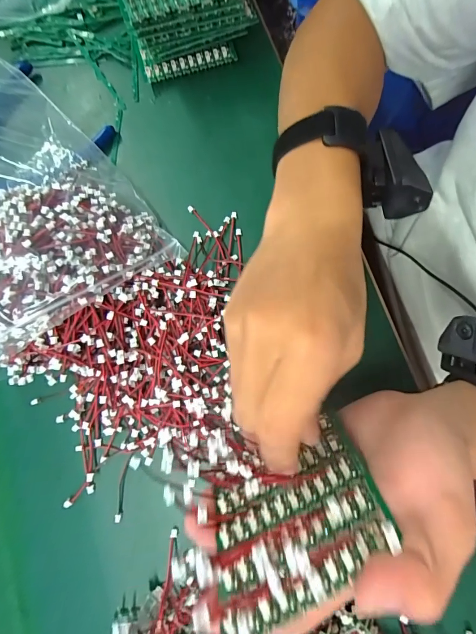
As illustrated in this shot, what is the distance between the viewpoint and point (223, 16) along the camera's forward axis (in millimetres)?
243

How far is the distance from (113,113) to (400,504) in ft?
1.131

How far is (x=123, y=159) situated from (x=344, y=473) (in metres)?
0.282

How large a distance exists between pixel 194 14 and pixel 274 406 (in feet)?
0.918

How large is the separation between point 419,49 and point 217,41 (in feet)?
0.538

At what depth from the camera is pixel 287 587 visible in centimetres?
16.8

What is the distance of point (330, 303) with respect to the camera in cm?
15.4

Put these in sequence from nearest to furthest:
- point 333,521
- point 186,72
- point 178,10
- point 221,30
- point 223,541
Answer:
point 333,521, point 223,541, point 178,10, point 221,30, point 186,72

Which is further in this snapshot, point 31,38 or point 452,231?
point 452,231

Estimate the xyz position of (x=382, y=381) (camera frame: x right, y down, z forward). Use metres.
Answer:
(0.114, 0.046, 0.279)

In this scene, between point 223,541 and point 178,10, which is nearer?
point 223,541

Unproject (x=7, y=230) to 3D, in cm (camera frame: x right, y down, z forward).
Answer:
(-14.9, -6.1, 24.5)

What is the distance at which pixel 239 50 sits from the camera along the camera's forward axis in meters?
0.277

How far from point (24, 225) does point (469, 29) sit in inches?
13.17

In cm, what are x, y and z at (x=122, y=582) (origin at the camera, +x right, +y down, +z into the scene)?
(-7.4, 17.2, 28.8)

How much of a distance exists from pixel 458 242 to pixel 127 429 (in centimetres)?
36.0

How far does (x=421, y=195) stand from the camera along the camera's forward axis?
20.6 centimetres

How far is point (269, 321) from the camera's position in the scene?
155 mm

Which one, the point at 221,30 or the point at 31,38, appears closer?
the point at 221,30

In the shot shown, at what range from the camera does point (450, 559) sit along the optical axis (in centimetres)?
14.5

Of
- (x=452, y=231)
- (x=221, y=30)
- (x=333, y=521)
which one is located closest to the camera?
(x=333, y=521)

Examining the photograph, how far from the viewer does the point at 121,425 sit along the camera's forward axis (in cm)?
28.5

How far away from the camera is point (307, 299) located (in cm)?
15.4
